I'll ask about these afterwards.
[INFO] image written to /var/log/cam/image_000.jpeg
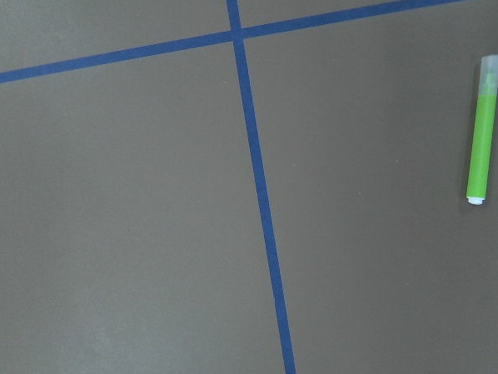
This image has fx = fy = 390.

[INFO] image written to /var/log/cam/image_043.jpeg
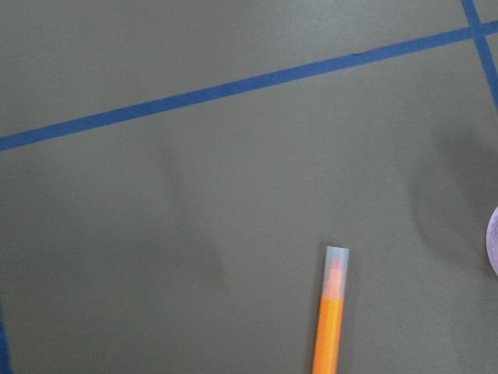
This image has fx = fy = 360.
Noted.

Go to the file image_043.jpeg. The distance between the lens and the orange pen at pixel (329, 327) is 9.9 inches.
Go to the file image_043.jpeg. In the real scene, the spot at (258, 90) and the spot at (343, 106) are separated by 2.6 inches, point to point.
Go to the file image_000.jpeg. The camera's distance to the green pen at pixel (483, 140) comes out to 13.6 inches.
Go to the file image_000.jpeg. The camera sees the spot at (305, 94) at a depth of 14.5 inches.
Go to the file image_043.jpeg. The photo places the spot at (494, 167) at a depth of 10.9 inches.
